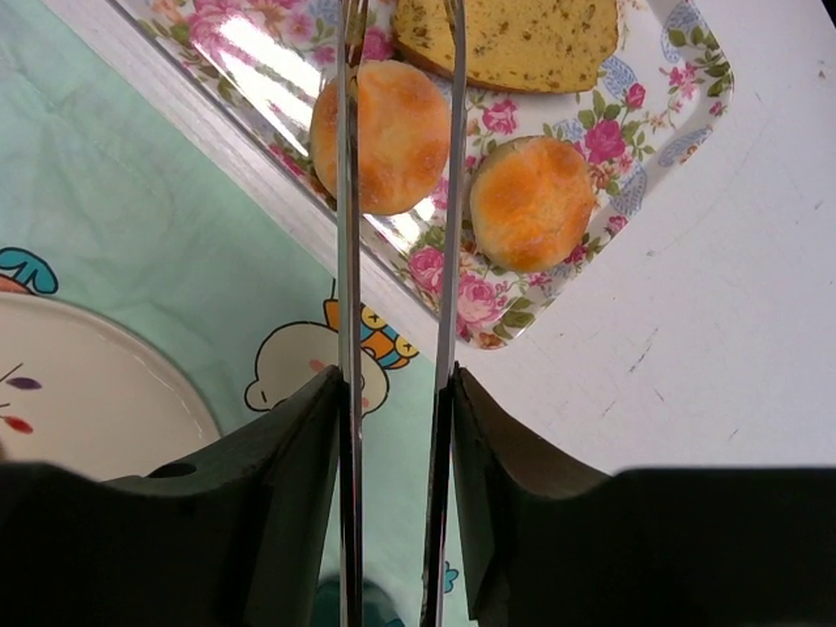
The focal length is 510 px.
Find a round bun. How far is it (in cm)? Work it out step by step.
Pixel: (532, 199)
Edge pixels: (532, 137), (532, 271)
Size in the image = 271 − 137 = 134 px
True size ≈ 6.4 cm
Distance = focal length × true size ÷ size in the image = 510 × 6.4 ÷ 134 = 24.4 cm
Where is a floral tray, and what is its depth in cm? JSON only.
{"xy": [263, 55], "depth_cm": 23.5}
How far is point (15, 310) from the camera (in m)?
0.23
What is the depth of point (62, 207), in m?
0.23
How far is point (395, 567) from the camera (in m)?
0.32
